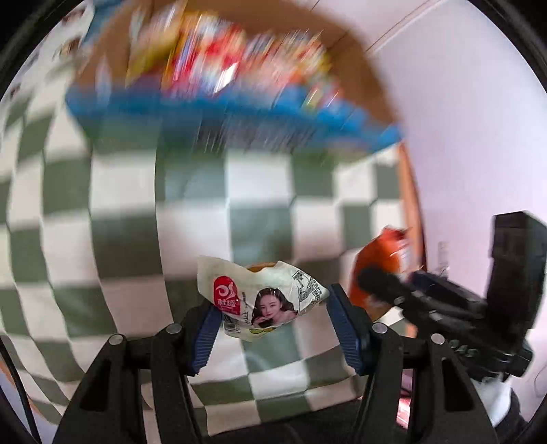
point (339,277) z-depth (centimetres) = 29.7
point (331,401) z-depth (centimetres) = 26.0
distance from camera to point (351,145) (centimetres) = 23.0
point (352,233) observed depth (centimetres) = 30.3
point (123,301) distance from lens (centimetres) = 18.4
depth reading for point (367,140) (centimetres) = 21.5
point (406,133) depth from viewpoint (centimetres) = 146.7
point (351,145) → point (331,401) length (centimetres) = 39.5
